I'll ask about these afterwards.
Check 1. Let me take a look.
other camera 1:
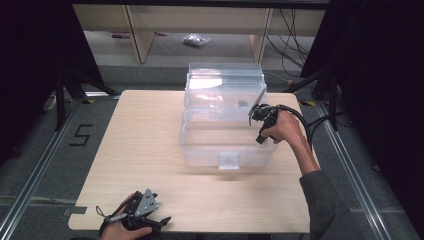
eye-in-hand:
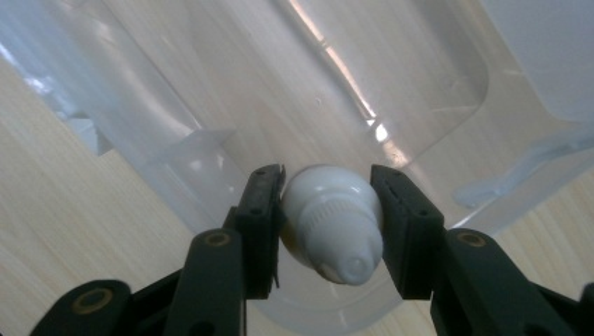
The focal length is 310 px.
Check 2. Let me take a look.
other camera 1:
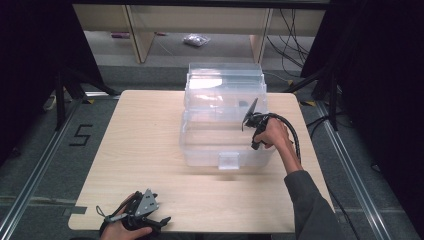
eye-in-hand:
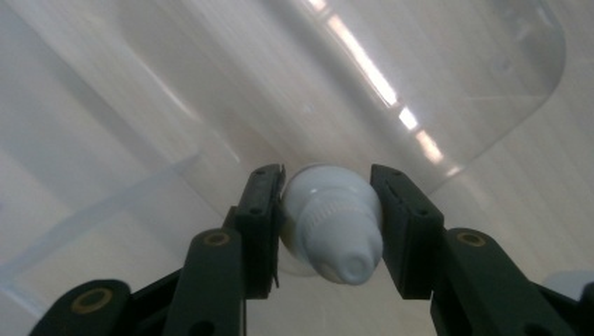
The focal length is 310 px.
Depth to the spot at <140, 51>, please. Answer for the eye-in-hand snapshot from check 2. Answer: It's 13.8 centimeters away.
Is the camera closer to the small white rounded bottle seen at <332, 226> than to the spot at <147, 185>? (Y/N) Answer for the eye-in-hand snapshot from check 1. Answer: Y.
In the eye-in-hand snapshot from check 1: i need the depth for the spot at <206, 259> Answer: About 6.2 centimeters from the camera.
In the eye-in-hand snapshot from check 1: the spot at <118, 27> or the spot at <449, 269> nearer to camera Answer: The spot at <449, 269> is closer.
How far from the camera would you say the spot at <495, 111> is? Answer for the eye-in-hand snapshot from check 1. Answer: The spot at <495, 111> sits about 20.9 centimeters away.
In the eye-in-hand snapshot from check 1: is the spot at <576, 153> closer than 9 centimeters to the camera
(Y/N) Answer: N.
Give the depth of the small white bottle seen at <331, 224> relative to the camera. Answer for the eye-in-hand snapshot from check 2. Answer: It's about 7.4 centimeters away.
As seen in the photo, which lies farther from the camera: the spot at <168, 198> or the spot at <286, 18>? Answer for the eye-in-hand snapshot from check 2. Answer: The spot at <168, 198> is deeper.
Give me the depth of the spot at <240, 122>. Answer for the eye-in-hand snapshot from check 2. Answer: Roughly 14.7 centimeters.
